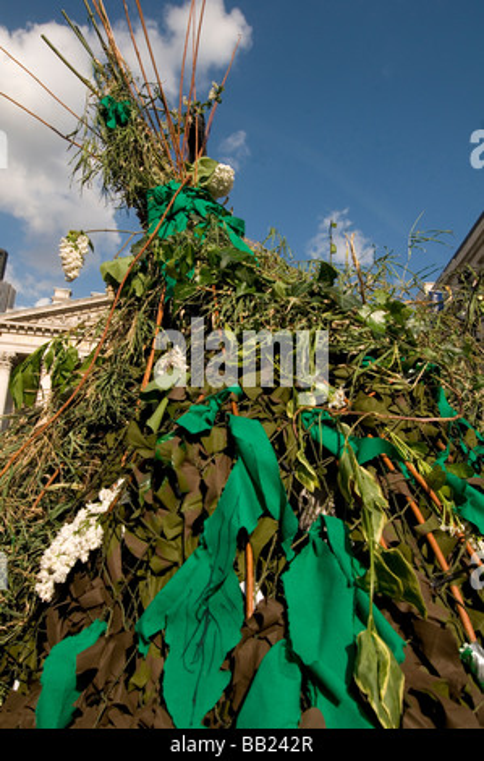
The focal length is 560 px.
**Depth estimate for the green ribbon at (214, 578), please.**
about 685 millimeters

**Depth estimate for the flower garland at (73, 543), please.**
about 781 millimeters

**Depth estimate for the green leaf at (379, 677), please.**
about 578 millimeters

